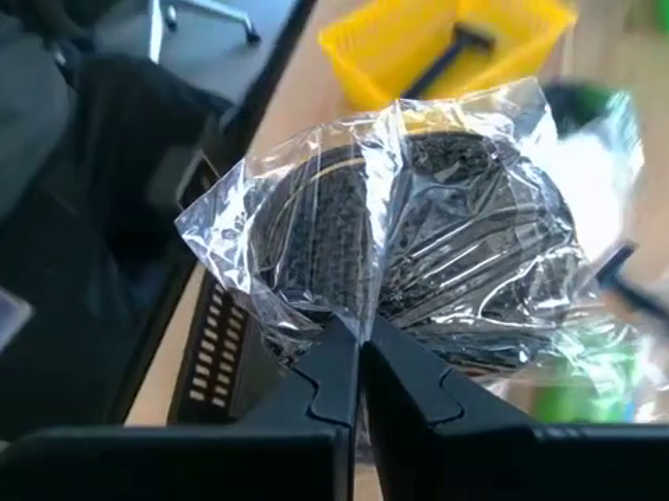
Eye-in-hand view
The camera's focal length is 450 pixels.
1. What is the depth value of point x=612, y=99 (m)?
~0.324 metres
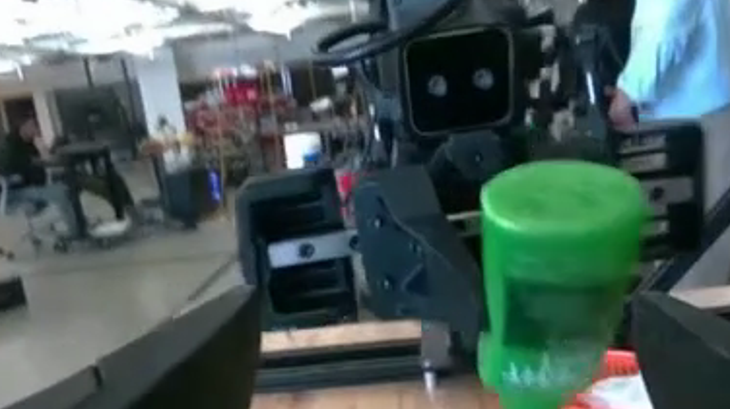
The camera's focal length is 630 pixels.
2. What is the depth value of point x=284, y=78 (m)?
~5.022 metres
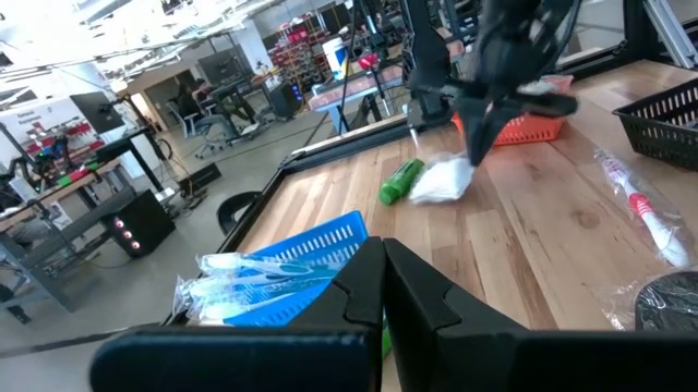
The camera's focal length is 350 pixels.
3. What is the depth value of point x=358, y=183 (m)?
~0.641 metres
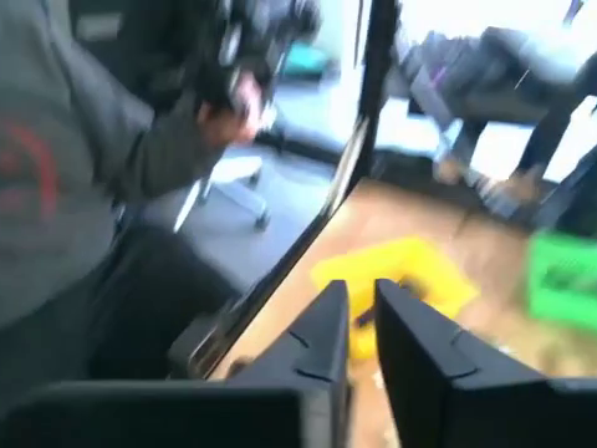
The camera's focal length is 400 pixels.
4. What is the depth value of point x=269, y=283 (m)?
~0.506 metres
